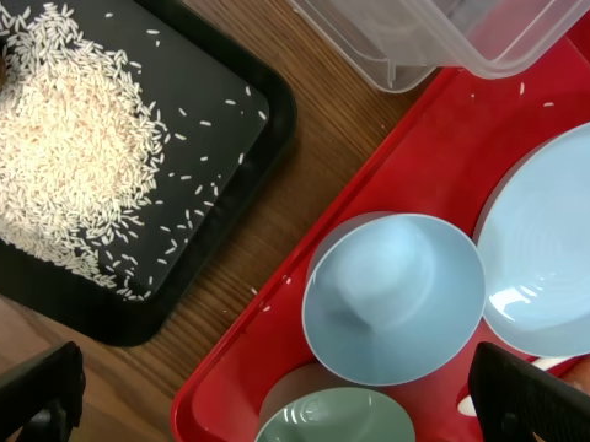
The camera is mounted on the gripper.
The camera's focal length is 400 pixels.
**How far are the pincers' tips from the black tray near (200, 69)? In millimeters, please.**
194 millimeters

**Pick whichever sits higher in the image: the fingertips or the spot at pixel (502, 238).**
the spot at pixel (502, 238)

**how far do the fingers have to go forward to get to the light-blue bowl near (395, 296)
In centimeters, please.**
17.2 centimeters

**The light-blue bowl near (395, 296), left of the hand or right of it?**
right

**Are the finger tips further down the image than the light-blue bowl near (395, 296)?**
yes

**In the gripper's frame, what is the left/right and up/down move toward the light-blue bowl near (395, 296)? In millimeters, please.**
86 millimeters to the right, 108 millimeters down

